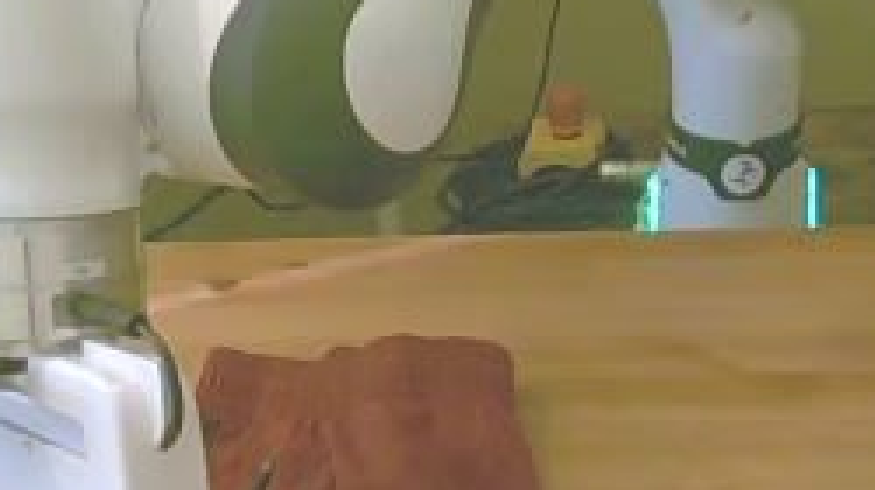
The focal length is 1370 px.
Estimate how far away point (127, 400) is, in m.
0.485
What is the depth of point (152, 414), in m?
0.488
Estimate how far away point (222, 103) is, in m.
0.517
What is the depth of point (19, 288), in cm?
50.7
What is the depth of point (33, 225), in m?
0.504
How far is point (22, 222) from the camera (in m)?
0.502
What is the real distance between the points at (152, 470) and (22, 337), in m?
0.075
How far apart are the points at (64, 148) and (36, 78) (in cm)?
2.8
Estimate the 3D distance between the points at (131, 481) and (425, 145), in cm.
16.6
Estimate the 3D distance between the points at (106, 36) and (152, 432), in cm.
14.9
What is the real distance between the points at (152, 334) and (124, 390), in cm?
2.2
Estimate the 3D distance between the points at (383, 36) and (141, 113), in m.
0.118
